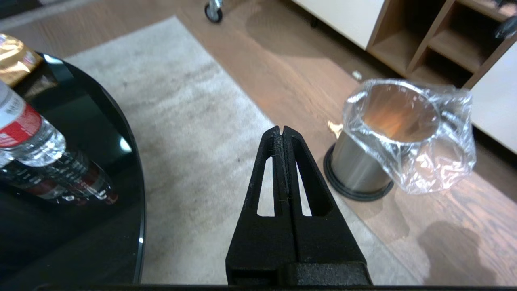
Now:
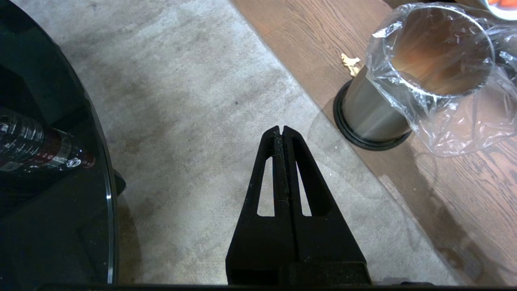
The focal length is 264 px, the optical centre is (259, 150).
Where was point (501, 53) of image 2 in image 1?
[443, 112]
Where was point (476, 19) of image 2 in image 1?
[422, 90]
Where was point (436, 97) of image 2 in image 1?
[399, 144]
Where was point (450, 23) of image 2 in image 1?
[404, 94]
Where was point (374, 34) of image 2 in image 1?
[347, 100]
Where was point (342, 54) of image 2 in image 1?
[328, 122]
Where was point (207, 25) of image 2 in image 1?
[215, 99]
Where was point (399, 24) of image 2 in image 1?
[364, 93]
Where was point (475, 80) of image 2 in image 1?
[429, 133]
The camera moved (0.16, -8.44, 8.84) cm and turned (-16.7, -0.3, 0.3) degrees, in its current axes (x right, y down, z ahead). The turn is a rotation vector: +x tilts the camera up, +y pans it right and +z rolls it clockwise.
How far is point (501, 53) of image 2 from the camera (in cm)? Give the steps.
In image 1: (443, 112)
Lens distortion: small
Corrected for the turn = (443, 112) rotated by (16.7, 0.3, -0.3) degrees = (462, 26)
Parallax in x = 462 - 501 = -39 px
Pixels from centre = 462 - 259 = 203 px
Depth = (focal length × move right - pixels from centre × move ahead) / parallax = (264 × 0.16 - 203 × 8.84) / (-39) = (42.24 - 1794.52) / (-39) = -1752.28 / (-39) = 44.9 cm
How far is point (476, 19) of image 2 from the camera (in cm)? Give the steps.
In image 1: (422, 90)
Lens distortion: small
Corrected for the turn = (422, 90) rotated by (16.7, 0.3, -0.3) degrees = (443, -1)
Parallax in x = 443 - 476 = -33 px
Pixels from centre = 443 - 259 = 184 px
Depth = (focal length × move right - pixels from centre × move ahead) / parallax = (264 × 0.16 - 184 × 8.84) / (-33) = (42.24 - 1626.56) / (-33) = -1584.32 / (-33) = 48.0 cm
